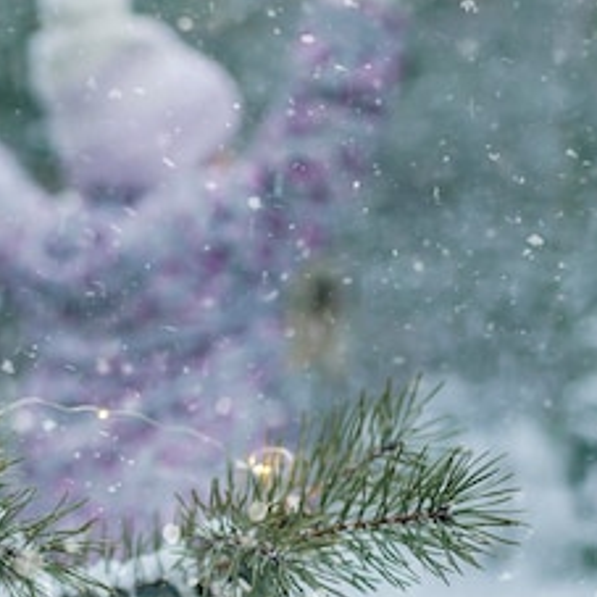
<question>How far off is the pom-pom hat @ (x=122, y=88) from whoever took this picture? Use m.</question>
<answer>2.070 m</answer>
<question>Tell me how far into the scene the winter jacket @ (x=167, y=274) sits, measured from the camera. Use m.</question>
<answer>2.209 m</answer>
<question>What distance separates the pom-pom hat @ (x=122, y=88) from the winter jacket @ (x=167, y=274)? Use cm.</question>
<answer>24.5 cm</answer>
